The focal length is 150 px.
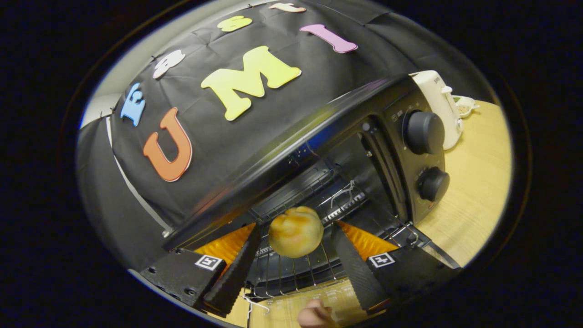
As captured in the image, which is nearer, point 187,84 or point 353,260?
point 353,260

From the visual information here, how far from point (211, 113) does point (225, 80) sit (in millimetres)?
131

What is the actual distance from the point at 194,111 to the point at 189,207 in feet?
1.30

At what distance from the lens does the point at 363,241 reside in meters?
0.10

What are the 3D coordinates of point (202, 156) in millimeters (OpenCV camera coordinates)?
(-295, -51, 407)

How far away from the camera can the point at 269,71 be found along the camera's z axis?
0.36m

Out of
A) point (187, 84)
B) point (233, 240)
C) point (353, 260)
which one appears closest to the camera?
point (353, 260)

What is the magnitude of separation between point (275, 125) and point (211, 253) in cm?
39.9

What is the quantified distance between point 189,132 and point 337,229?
50.4cm

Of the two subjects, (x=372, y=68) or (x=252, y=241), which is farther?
(x=372, y=68)

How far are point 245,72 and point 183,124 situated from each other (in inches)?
10.90

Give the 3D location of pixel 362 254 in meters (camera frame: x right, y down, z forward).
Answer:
(0.046, 0.067, 0.079)

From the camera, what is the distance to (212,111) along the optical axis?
0.38 metres

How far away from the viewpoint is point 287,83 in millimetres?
385

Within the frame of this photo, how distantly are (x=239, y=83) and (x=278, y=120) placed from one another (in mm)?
188

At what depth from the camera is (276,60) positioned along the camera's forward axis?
0.34 metres

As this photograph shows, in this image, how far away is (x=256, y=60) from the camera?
337 mm

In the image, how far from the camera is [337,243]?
0.12 meters

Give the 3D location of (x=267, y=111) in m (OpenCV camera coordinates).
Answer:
(-0.082, -0.195, 0.402)

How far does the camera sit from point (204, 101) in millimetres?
363

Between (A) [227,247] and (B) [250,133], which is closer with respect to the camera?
(A) [227,247]

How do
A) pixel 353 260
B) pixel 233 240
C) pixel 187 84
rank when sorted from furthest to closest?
pixel 187 84, pixel 233 240, pixel 353 260

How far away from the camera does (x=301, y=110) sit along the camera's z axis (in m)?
0.41
